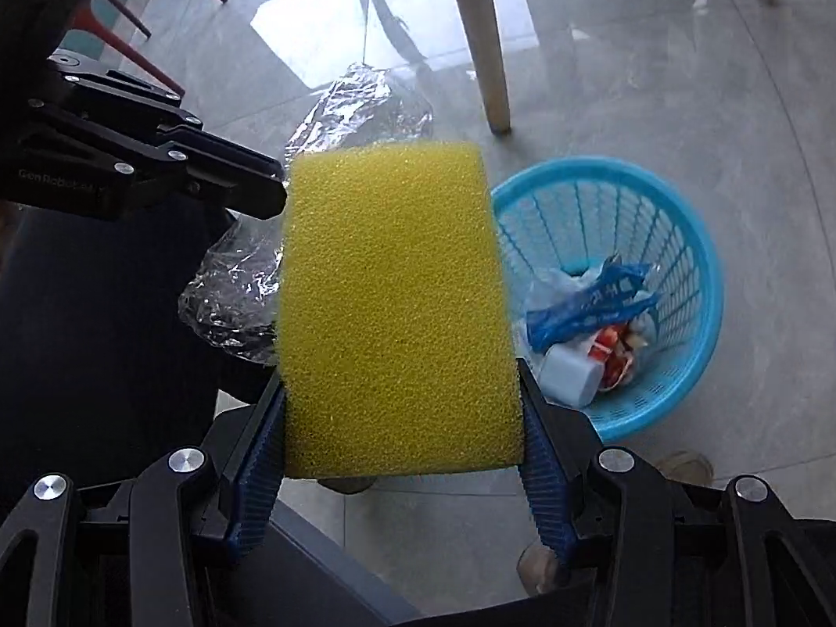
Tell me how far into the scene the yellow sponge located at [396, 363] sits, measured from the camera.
roughly 10.3 cm

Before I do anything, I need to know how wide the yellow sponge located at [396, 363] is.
roughly 5.2 cm

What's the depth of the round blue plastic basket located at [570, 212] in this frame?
roughly 51.1 cm

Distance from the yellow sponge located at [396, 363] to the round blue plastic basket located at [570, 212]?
roughly 45.4 cm

